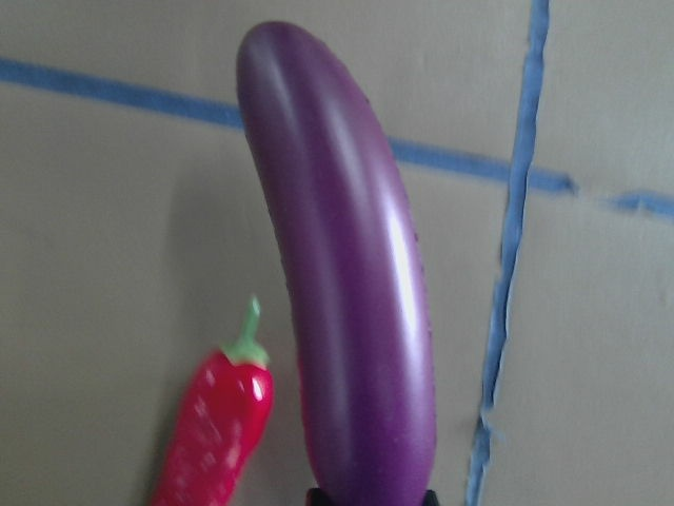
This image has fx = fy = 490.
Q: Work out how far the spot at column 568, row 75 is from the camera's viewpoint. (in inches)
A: 9.3 inches.
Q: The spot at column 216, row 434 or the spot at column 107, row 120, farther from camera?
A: The spot at column 107, row 120.
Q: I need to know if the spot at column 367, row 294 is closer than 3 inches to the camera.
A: No.
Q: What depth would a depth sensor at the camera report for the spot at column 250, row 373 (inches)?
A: 7.3 inches.
